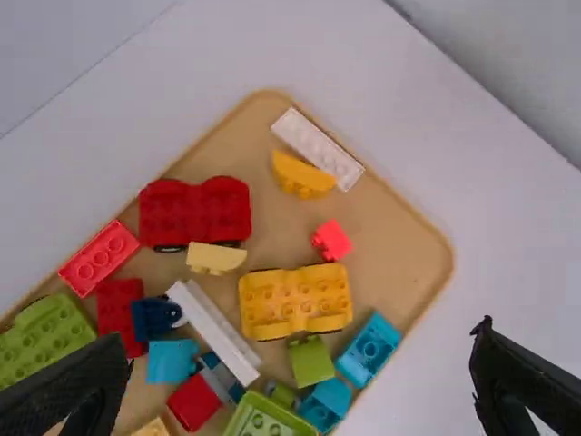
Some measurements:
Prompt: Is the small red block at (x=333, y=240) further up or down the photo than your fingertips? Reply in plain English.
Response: The small red block at (x=333, y=240) is further up in the photo.

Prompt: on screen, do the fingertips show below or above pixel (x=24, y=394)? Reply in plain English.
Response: The fingertips appear above pixel (x=24, y=394) in the picture.

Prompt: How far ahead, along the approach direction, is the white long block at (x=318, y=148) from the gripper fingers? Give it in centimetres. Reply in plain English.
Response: Around 27.4 cm forward.

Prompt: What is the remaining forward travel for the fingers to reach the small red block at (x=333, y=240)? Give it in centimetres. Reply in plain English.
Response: The small red block at (x=333, y=240): 20.3 cm.

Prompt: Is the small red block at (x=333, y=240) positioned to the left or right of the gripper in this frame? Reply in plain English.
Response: Confirmed: right.

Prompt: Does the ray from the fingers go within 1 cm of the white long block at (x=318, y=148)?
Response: No.

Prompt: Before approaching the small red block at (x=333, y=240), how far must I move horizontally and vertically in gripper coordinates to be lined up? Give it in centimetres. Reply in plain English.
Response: You'd move 3.1 cm right and 8.0 cm down.

